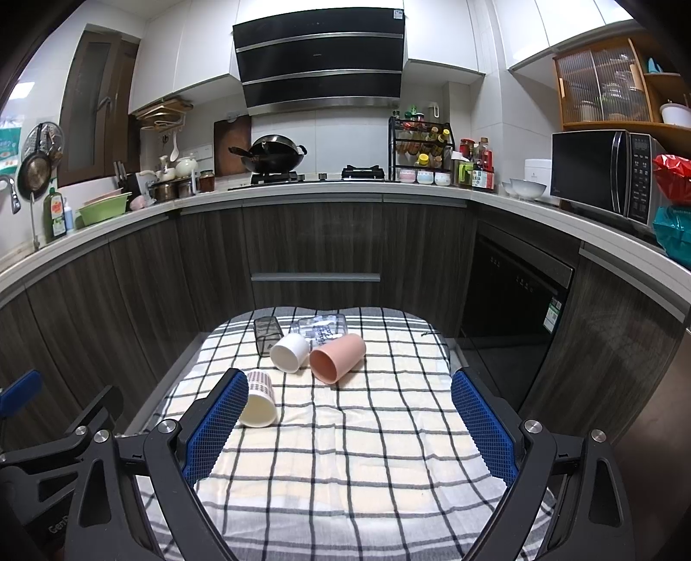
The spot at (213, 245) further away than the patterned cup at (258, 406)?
Yep
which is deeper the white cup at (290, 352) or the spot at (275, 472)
white cup at (290, 352)
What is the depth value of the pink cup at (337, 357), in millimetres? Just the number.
474
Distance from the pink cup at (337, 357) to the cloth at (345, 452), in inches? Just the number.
6.9
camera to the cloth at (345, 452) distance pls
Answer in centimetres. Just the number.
35.1
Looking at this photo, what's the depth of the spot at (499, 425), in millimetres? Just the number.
71
